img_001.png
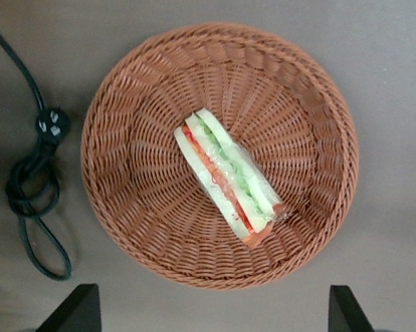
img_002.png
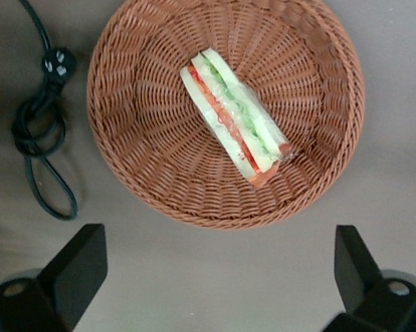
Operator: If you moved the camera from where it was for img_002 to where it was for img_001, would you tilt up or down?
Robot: up
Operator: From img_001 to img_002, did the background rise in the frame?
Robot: yes
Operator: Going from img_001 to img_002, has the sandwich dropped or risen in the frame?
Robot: risen
